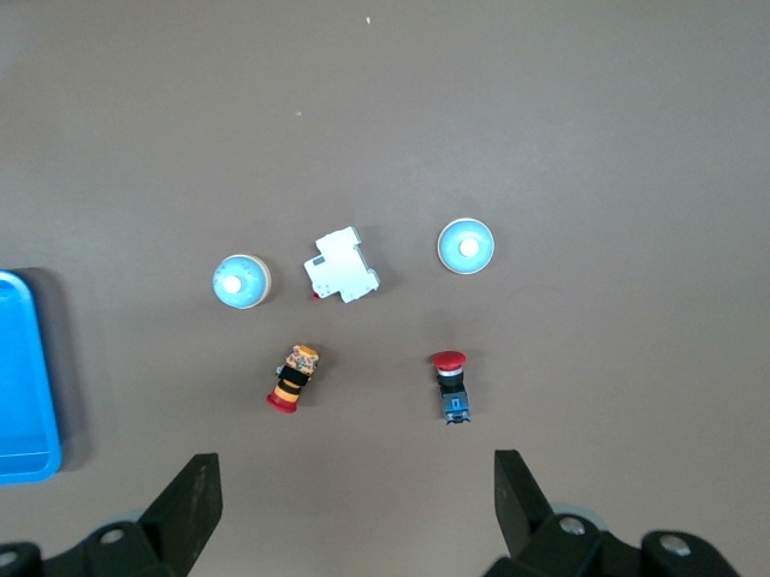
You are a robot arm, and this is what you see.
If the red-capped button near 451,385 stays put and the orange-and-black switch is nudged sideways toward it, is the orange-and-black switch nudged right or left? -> Right
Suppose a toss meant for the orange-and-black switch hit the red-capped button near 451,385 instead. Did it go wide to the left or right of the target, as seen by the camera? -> Right
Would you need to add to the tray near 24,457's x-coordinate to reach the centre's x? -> Yes
